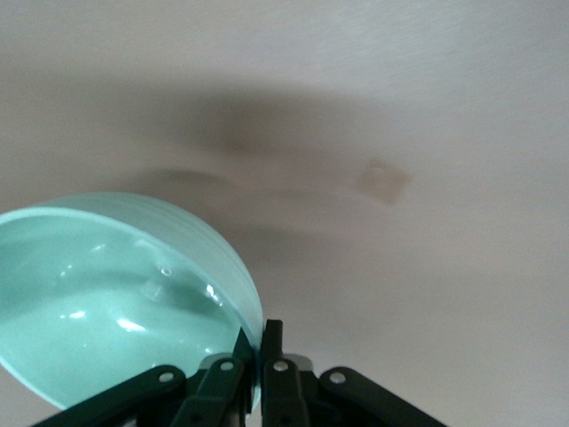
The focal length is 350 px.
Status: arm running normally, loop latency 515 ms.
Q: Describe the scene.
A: A black gripper holds the rim of a shiny, pale green bowl-like container on the left. Behind it is a plain, light greyish surface with soft shadows and a small, faint brownish patch.
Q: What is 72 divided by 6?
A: 72 divided by 6 is 12.
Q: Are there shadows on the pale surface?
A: Yes, there are soft, dark shadows on it.
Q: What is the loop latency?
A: 515 ms
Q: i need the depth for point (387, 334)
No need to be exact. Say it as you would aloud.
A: eleven inches
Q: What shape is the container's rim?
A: Rounded
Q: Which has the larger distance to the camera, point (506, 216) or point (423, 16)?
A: point (506, 216)
